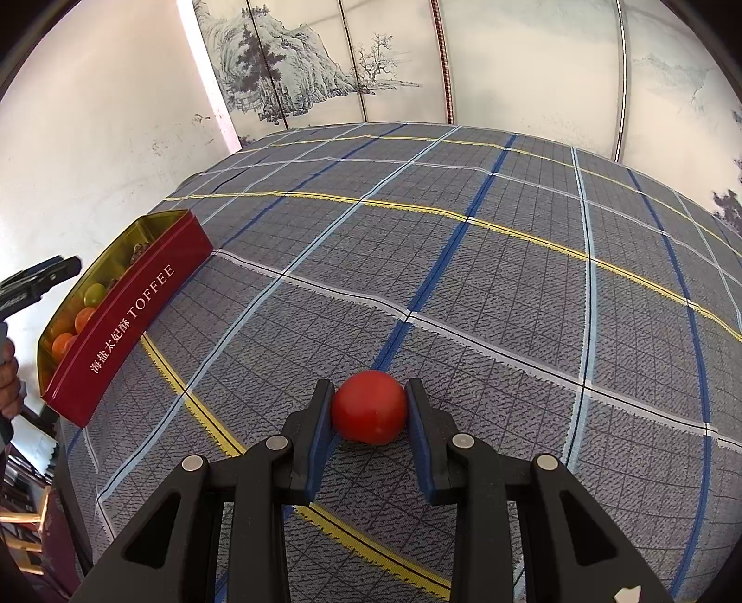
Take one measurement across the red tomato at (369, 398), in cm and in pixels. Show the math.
True span ≈ 2.9 cm
Edges: (369, 370), (369, 444)
Span in pixels = 444 - 370 = 74 px
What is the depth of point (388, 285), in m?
0.175
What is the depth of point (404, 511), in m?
0.094
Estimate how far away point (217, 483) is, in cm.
6.1
